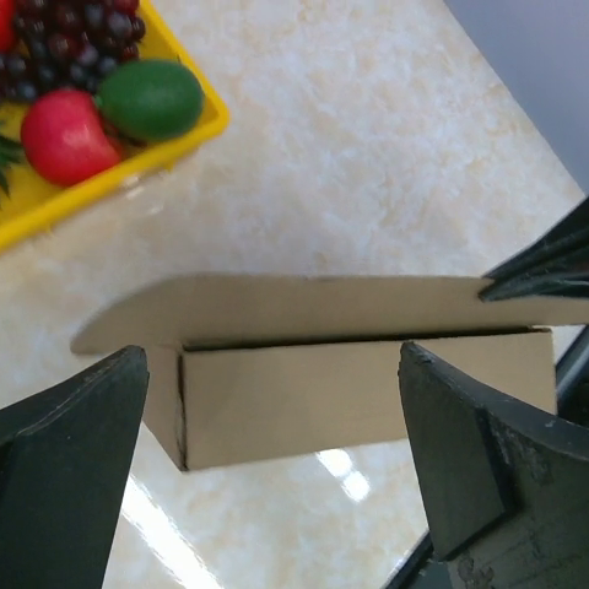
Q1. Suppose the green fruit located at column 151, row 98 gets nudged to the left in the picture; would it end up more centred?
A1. no

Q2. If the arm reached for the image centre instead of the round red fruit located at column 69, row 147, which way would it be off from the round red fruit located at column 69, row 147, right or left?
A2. right

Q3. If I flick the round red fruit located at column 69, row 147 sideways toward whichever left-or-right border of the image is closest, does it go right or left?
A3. left

